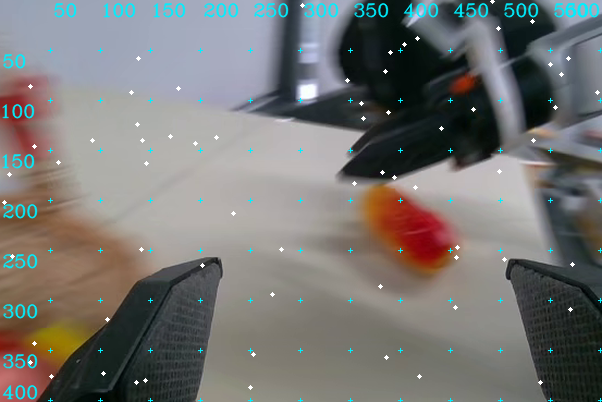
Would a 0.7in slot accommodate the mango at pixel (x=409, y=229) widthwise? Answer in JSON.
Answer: {"value": false}
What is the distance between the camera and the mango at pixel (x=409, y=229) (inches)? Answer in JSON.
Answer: {"value_in": 13.0}
